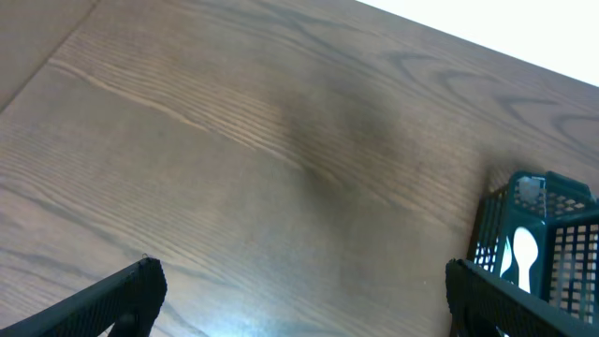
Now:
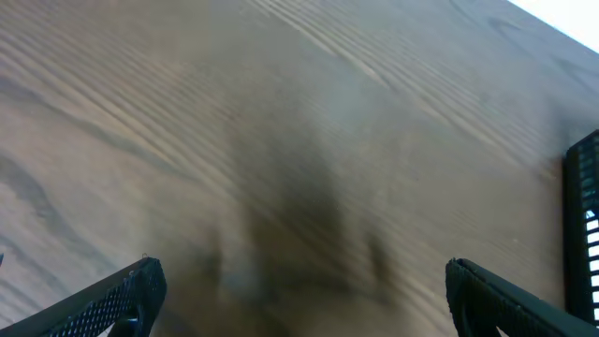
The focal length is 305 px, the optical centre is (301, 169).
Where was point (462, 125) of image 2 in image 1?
[397, 201]
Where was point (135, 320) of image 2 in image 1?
on the gripper
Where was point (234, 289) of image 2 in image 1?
out of view
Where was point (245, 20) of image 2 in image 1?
[243, 161]
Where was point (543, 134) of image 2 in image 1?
[466, 187]
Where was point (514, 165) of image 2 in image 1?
[435, 223]
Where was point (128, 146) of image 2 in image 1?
[200, 275]
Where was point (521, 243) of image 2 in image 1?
[430, 283]
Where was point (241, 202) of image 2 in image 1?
[259, 294]
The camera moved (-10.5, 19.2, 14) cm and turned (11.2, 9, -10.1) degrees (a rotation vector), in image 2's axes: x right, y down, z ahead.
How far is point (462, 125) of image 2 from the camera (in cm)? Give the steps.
In image 1: (397, 201)
Lens distortion: small
With the camera's turn undone = (397, 201) rotated by (-11.2, -9, 10.1) degrees = (337, 274)
Shift in y = 274 - 125 = 149 px
Pixels from centre = 274 - 169 = 105 px
Depth = (focal length * move down - pixels from centre * move ahead) / shift = (305 * 19.2 - 105 * 14) / 149 = (5856 - 1470) / 149 = 4386 / 149 = 29.4 cm
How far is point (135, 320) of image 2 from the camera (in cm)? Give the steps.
In image 1: it moves with the camera, so can't triangulate
Depth by eye ~ 8.3 cm
